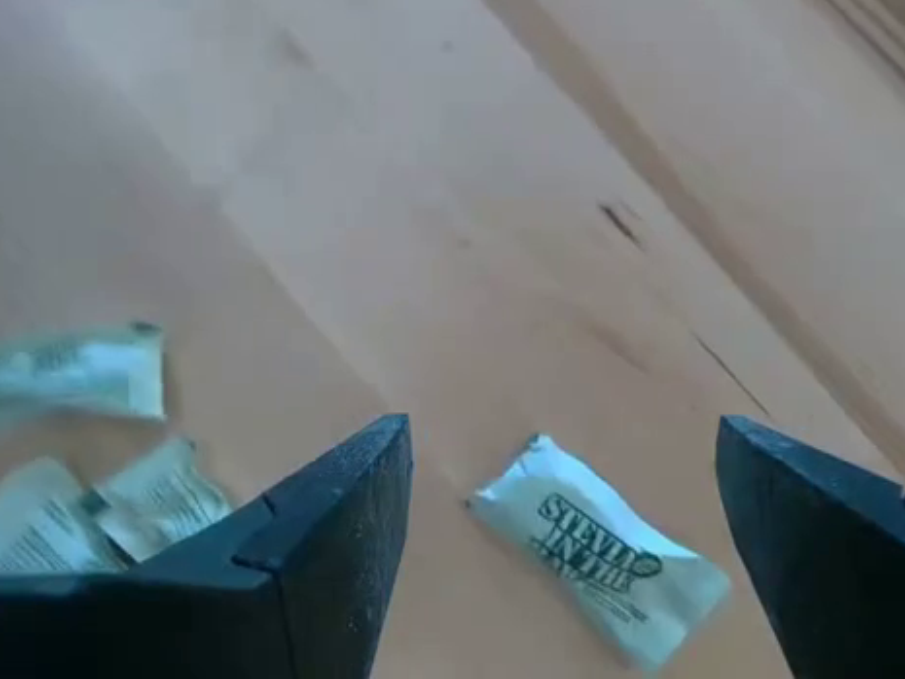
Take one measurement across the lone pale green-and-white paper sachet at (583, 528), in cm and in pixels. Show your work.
Physical size ≈ 6.0 cm
Opposite edges: (512, 462), (691, 629)
Size in the image = √((691 − 512)² + (629 − 462)²) = 245 px
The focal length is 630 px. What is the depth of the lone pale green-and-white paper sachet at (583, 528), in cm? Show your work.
Depth = focal length × physical size / size in the image = 630 × 6.0 / 245 = 15.4 cm
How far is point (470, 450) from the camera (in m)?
0.162
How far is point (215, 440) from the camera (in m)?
0.164
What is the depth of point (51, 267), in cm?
16.7
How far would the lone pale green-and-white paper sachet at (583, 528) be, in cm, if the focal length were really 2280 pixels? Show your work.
Depth = focal length × physical size / size in the image = 2280 × 6.0 / 245 = 55.8 cm
